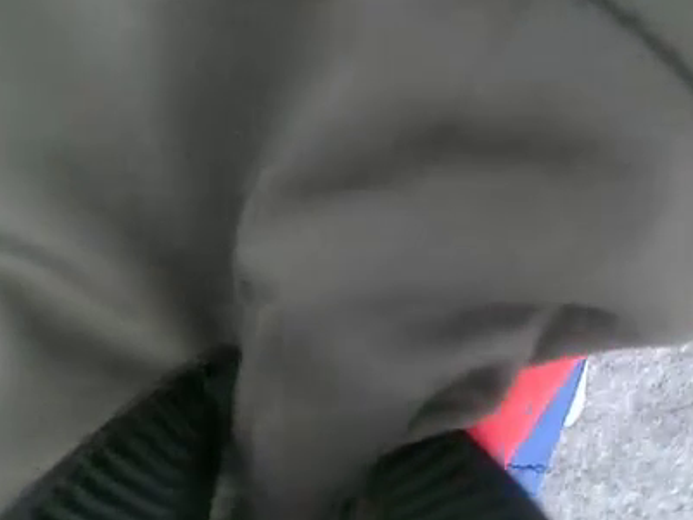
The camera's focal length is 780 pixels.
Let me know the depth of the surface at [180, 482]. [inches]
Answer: Depth: 3.9 in.
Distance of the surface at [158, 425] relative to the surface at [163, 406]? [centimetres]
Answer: I get 0.5 cm.
